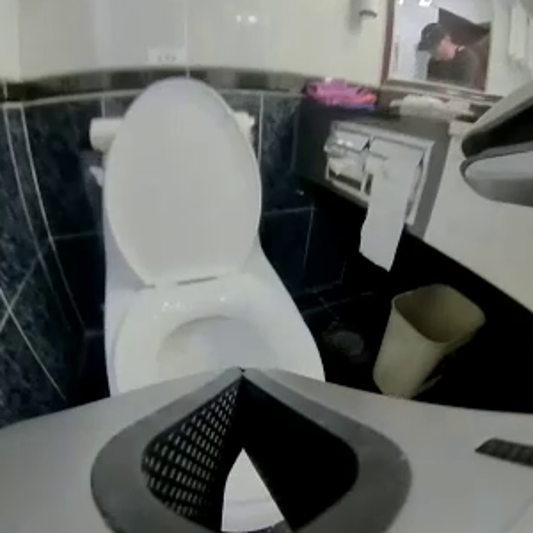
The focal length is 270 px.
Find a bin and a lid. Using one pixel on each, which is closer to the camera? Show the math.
Bin: at (434, 320), depth ~ 78.2 cm
Lid: at (182, 171), depth ~ 58.7 cm
Comparison: 58.7 < 78.2
Closer: lid
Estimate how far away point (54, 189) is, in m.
0.700
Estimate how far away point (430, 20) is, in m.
0.717
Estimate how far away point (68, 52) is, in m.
0.559
